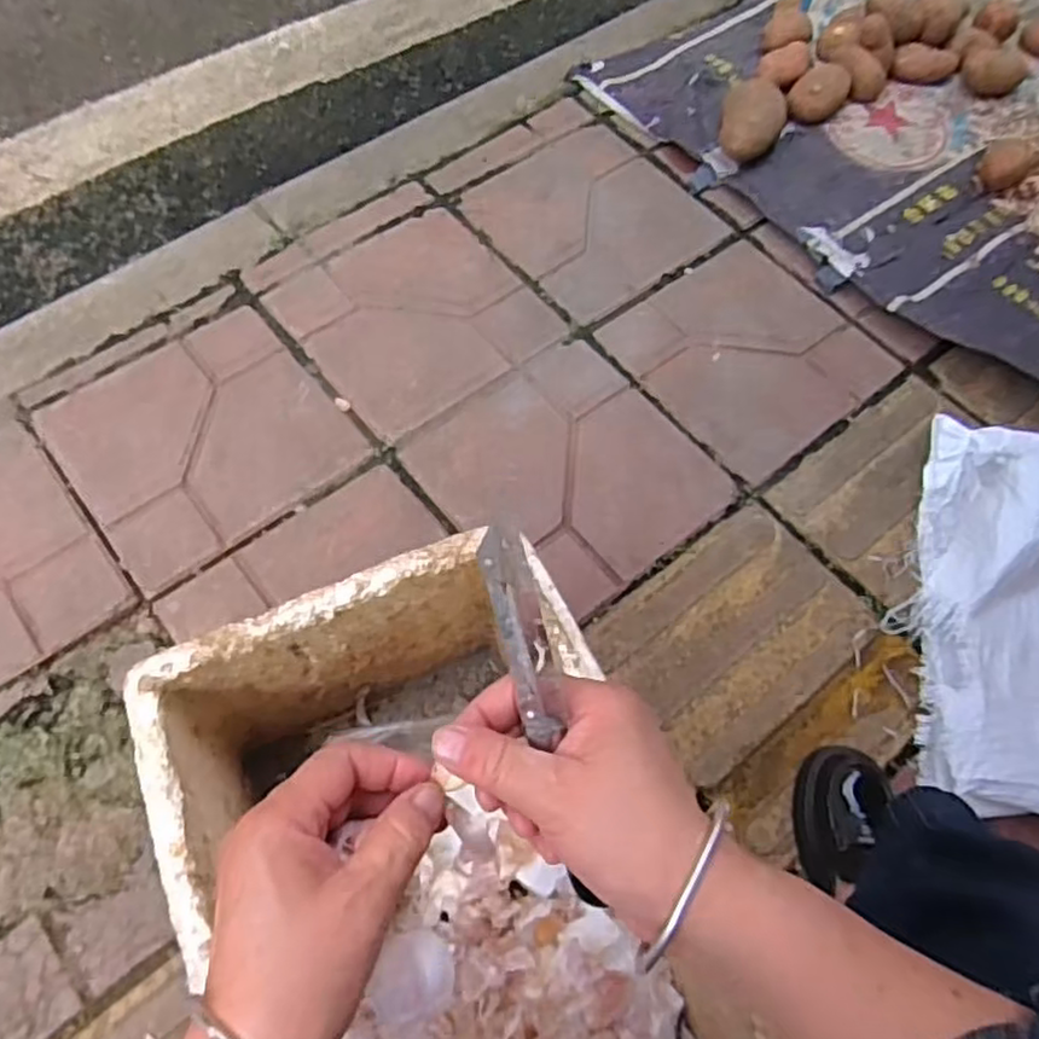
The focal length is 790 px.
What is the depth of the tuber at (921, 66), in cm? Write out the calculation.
Edge pixels: (893, 59), (958, 68)
Physical size ≈ 10.5 cm
Apparent size = √((958 - 893)² + (68 - 59)²) = 66 px
Depth = focal length · physical size / apparent size = 790 · 10.5 / 66 = 125.7 cm
